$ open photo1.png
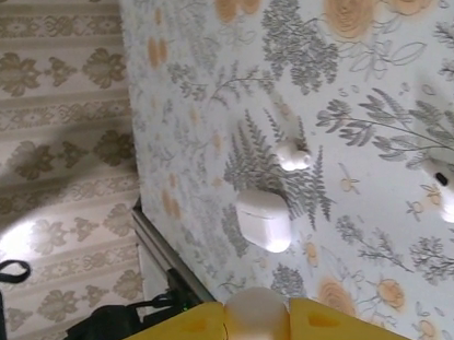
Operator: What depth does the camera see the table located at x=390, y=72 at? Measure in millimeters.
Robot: about 206 mm
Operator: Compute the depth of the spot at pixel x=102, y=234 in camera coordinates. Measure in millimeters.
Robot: about 815 mm
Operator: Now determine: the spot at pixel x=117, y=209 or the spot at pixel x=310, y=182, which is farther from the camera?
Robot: the spot at pixel x=117, y=209
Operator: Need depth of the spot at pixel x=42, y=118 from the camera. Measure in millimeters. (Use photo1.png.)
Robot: about 718 mm
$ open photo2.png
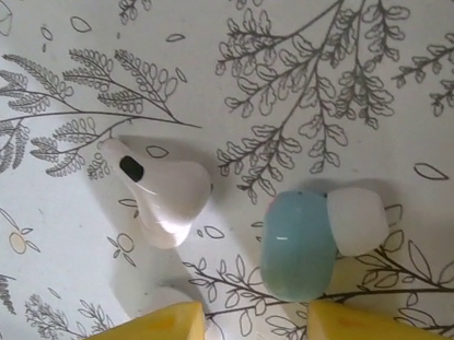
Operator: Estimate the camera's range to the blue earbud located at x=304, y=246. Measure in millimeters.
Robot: about 74 mm
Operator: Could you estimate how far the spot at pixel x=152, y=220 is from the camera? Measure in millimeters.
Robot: about 98 mm
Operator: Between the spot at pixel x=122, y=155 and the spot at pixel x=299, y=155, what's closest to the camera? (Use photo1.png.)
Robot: the spot at pixel x=299, y=155
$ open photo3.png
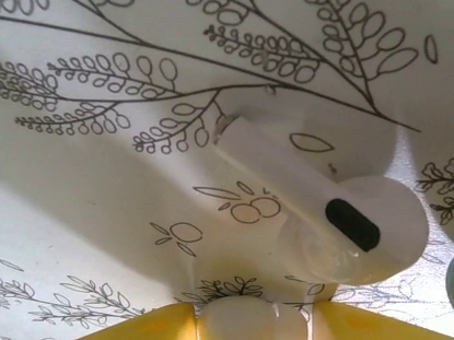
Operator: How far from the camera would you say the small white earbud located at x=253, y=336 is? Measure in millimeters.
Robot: about 85 mm
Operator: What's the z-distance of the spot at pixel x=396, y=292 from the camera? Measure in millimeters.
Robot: about 83 mm
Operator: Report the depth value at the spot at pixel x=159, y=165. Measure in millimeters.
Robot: about 69 mm
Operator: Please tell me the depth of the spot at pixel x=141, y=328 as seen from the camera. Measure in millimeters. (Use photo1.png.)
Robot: about 507 mm
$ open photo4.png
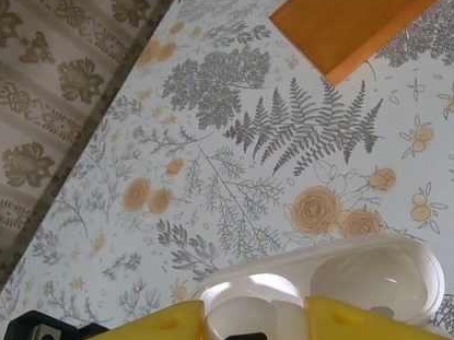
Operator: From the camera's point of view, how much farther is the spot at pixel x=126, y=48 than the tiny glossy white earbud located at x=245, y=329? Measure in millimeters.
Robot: about 583 mm
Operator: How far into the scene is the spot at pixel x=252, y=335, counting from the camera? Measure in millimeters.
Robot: about 86 mm
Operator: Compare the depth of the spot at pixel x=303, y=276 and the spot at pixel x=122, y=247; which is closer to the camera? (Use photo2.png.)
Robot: the spot at pixel x=303, y=276
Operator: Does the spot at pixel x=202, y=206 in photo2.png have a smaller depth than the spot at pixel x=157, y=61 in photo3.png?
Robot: nope
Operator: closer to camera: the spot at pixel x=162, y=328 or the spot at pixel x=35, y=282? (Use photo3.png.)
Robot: the spot at pixel x=162, y=328
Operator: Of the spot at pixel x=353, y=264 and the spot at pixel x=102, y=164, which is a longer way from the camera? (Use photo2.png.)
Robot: the spot at pixel x=102, y=164
